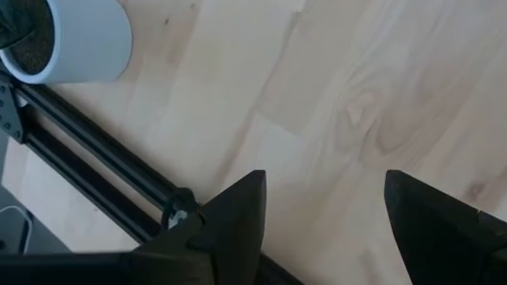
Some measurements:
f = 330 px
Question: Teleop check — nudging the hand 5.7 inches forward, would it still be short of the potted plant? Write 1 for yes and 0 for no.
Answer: 1

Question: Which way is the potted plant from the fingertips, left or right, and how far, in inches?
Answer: 8.5 inches left

